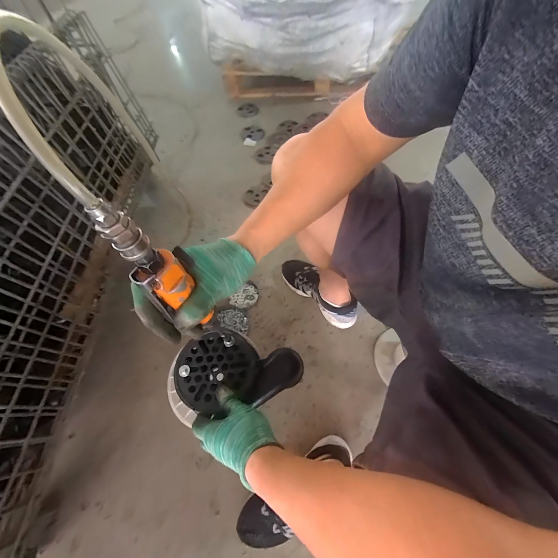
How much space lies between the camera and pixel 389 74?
0.828ft

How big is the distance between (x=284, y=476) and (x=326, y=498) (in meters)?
0.048

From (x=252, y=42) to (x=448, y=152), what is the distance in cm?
130.7

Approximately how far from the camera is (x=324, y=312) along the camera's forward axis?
2.479 feet

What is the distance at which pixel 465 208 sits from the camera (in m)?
0.225

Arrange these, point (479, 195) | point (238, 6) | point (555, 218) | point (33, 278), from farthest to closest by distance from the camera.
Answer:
point (238, 6) > point (33, 278) > point (479, 195) > point (555, 218)

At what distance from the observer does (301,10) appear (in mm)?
901

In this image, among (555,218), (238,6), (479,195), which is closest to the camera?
(555,218)

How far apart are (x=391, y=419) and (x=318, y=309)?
1.434ft

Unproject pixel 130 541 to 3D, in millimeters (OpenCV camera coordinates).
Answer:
(-331, 585, 542)

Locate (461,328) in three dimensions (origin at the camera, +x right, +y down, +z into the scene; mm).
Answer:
(177, 48, 235)

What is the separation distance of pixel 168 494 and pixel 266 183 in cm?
107.2

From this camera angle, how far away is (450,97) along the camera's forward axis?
0.229 metres

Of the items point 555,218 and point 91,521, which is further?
point 91,521

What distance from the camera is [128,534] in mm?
547

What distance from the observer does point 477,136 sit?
20.5 cm

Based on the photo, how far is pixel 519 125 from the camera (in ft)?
0.604

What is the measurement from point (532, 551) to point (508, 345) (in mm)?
120

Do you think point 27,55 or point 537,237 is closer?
point 537,237

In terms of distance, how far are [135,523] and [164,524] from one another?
0.066m

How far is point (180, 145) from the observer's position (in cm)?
121.3

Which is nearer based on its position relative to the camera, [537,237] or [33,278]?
[537,237]

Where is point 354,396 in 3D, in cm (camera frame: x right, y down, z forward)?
(20.5, 32.2, 66.3)
